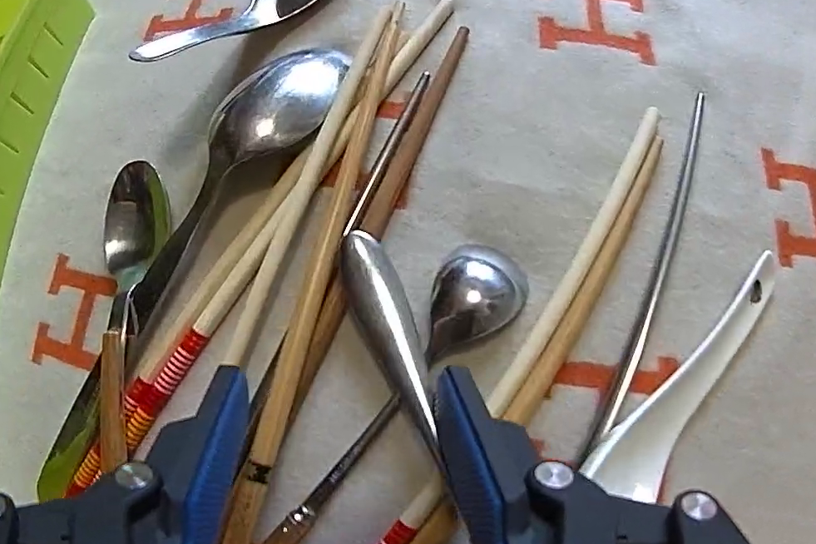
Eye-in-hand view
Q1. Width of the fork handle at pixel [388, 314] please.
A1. 1.4 cm

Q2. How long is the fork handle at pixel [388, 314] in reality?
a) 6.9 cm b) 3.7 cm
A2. a

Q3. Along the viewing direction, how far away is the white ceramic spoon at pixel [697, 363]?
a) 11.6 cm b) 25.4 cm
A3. a

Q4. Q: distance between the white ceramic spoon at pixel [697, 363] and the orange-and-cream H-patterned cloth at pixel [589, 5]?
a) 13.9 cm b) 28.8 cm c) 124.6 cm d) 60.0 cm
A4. a

